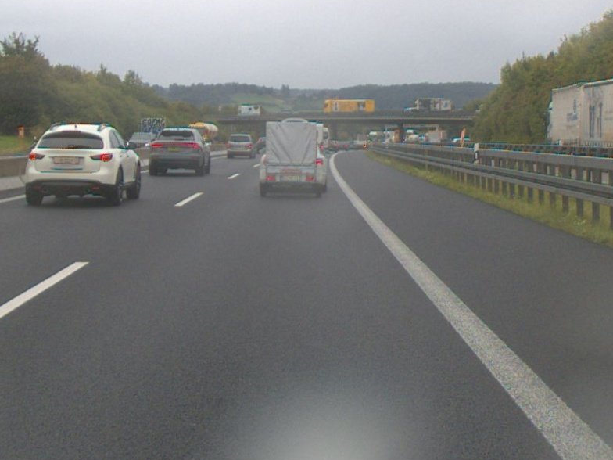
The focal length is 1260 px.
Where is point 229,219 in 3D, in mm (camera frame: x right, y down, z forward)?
(-1378, -178, 22639)

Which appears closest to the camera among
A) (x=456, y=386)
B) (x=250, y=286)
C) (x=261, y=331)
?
(x=456, y=386)

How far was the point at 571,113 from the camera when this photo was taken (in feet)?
220

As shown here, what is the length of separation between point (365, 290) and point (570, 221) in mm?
10431

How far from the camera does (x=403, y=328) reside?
1014cm

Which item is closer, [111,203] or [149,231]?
[149,231]

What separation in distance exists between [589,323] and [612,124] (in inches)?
1910

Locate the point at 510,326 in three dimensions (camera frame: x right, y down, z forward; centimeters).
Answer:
(163, 74, 1019)

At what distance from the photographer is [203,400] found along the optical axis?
7466mm

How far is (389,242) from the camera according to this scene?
18228mm

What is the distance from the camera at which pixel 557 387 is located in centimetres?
784

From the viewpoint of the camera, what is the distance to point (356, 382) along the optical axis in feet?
26.2

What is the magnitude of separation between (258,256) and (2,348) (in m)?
7.17

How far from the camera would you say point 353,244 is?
1825 centimetres

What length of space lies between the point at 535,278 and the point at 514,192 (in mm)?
18612

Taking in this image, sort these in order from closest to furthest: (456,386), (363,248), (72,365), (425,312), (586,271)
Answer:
(456,386)
(72,365)
(425,312)
(586,271)
(363,248)

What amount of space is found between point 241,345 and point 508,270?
6.11 m

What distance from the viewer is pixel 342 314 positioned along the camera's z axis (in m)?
11.0

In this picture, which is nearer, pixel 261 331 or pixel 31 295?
pixel 261 331

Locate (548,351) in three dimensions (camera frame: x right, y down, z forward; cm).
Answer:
(174, 83, 917)

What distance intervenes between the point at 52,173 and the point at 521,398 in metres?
19.0

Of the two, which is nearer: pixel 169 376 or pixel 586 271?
pixel 169 376

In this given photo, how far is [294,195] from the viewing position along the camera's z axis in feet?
100
